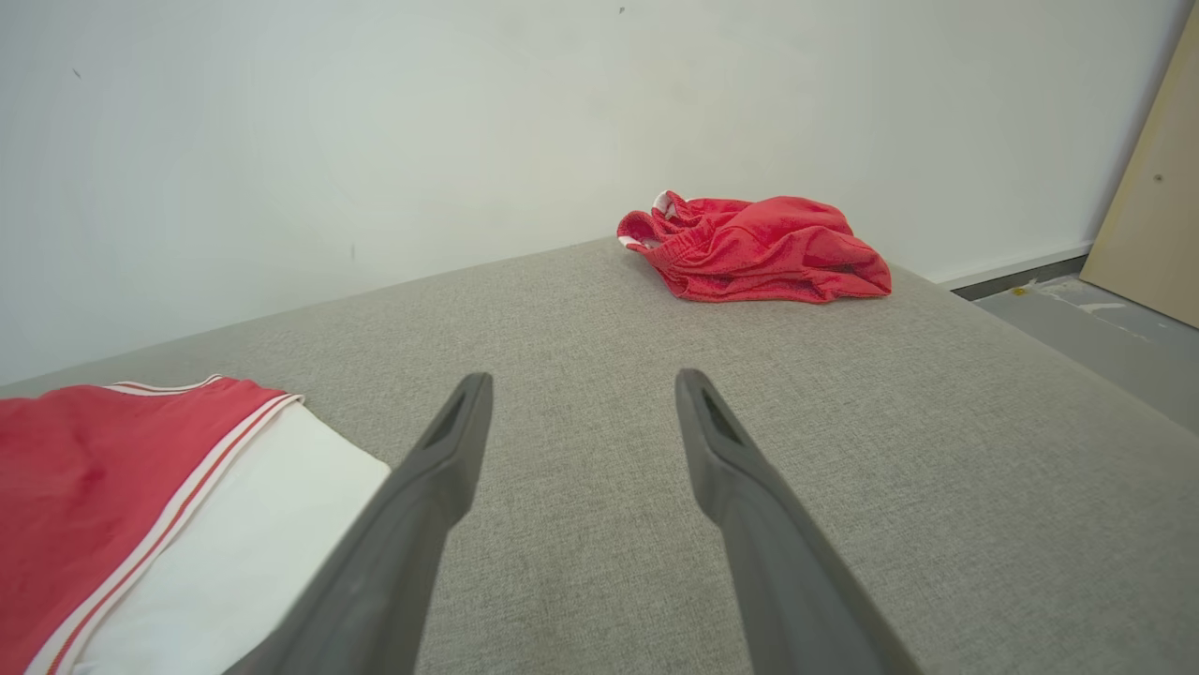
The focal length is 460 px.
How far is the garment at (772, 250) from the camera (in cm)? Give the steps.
Physical size ≈ 18.6 cm
Edge pixels: (622, 243), (879, 255)
Size in pixels = √((879 - 622)² + (255 - 243)²) = 257 px
Depth = focal length · physical size / size in pixels = 460 · 18.6 / 257 = 33.3 cm
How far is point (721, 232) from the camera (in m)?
0.312
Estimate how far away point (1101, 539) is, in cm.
16.7
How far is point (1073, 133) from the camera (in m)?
0.718
